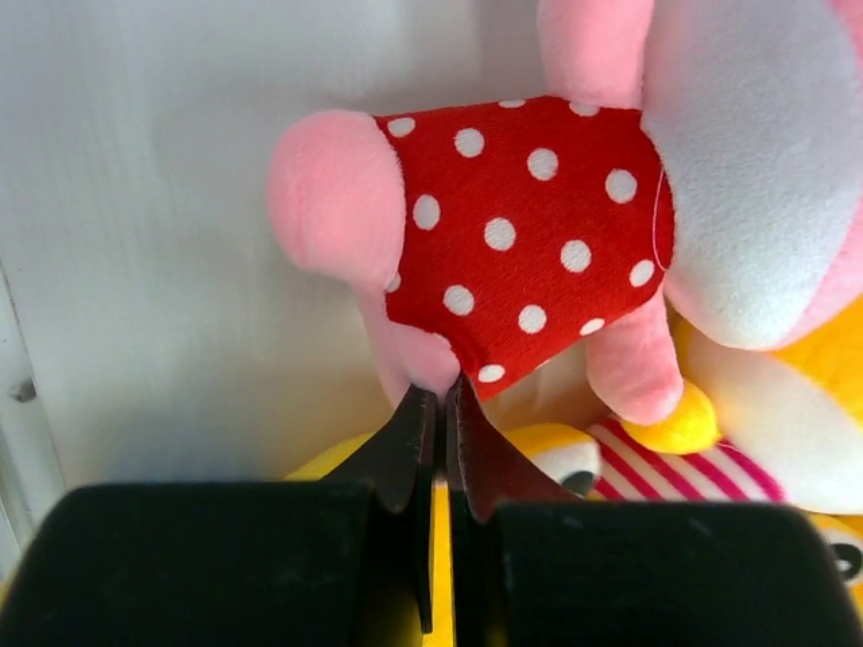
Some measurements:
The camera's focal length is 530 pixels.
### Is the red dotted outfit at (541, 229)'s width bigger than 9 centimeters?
No

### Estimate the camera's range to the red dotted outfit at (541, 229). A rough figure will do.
Looks like 13 centimeters.

